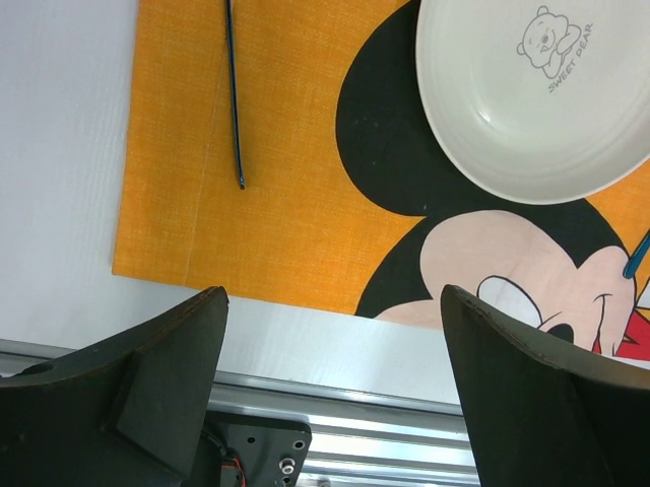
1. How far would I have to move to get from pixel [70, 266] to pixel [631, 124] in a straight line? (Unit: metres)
around 0.387 m
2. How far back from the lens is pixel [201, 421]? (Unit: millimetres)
around 123 mm
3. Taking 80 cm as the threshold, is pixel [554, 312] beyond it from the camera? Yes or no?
no
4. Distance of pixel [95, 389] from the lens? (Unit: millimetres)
around 69 mm
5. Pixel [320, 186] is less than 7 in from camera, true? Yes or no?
no
